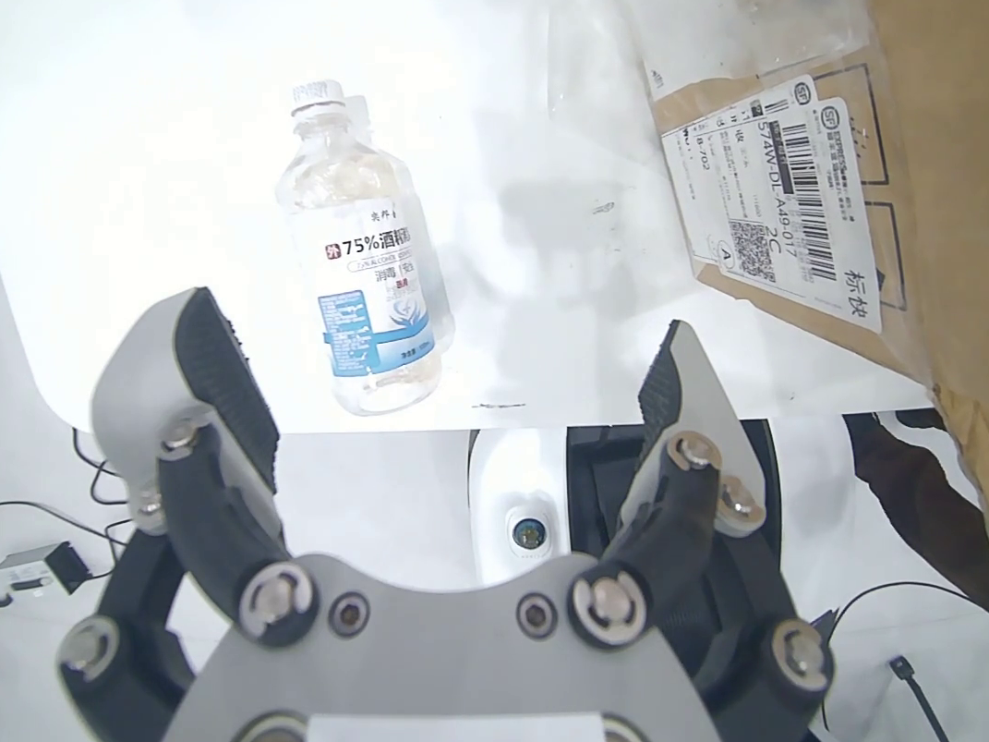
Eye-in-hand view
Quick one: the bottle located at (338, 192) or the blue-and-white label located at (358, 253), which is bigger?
bottle
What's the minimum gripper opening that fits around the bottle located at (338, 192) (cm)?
6.1
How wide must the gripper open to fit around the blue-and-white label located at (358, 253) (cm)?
5.4
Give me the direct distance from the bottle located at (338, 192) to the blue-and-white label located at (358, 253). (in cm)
3.2
